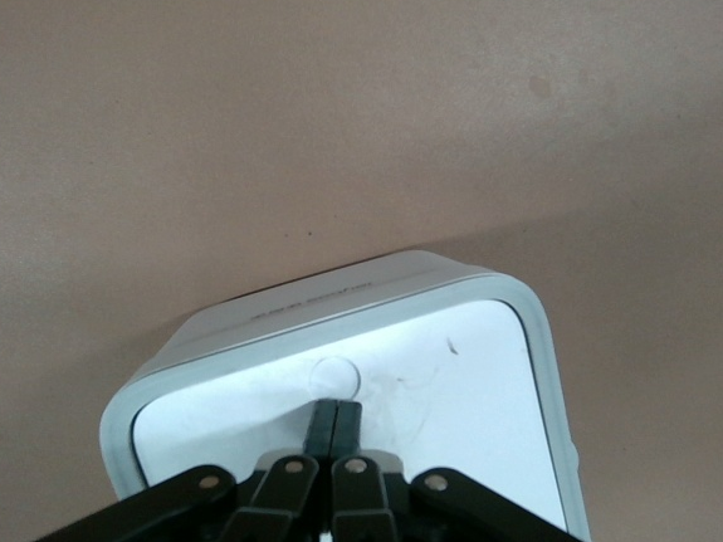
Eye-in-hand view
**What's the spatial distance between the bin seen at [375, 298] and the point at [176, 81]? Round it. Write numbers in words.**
sixteen centimetres

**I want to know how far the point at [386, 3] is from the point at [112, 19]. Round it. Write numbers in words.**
thirteen centimetres

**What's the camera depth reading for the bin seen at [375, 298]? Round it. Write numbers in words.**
sixteen centimetres

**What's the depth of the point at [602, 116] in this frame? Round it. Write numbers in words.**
twenty-eight centimetres

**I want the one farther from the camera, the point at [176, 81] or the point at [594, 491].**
the point at [594, 491]

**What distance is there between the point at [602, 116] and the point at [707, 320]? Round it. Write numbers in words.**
fifteen centimetres

